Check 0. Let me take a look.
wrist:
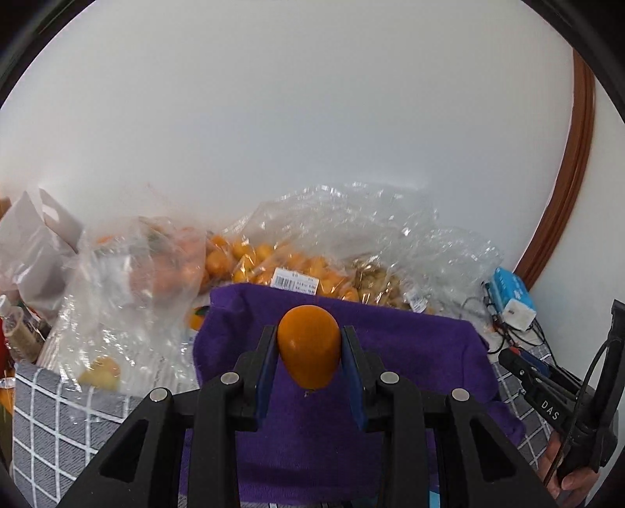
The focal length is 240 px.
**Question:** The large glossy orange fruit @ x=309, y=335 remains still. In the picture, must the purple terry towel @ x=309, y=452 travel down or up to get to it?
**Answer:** up

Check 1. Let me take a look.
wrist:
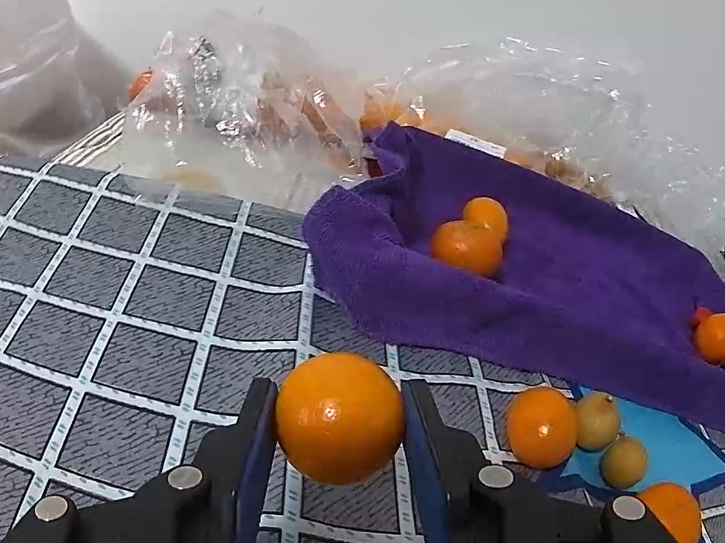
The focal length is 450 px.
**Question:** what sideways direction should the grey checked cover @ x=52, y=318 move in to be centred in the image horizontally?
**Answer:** right

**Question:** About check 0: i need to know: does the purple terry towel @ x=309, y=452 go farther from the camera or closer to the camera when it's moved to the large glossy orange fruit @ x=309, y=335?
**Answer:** closer

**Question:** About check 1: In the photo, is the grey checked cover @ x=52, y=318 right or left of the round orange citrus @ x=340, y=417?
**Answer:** left

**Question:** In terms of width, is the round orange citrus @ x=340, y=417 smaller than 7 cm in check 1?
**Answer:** yes

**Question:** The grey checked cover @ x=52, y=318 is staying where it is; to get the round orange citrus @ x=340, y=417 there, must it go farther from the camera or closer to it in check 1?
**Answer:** farther

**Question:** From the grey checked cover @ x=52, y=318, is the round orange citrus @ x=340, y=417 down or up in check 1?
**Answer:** down

